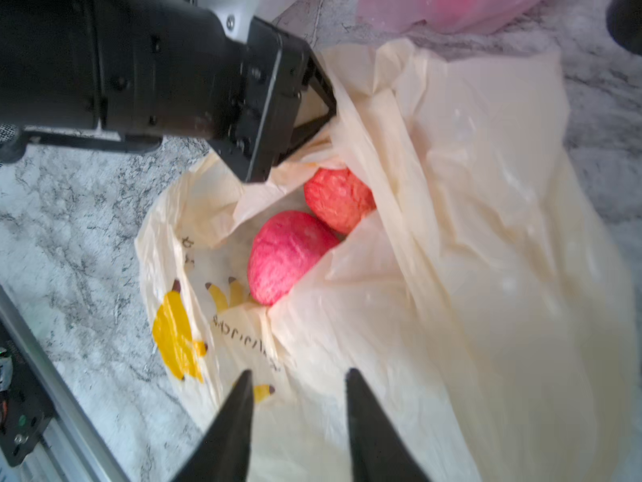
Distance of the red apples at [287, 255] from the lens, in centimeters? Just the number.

18.6

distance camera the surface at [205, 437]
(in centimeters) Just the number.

6.5

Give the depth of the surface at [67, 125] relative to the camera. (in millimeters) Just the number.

96

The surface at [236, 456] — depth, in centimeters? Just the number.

7.3

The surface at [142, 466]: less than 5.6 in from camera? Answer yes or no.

No

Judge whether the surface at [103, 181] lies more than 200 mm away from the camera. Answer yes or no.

Yes

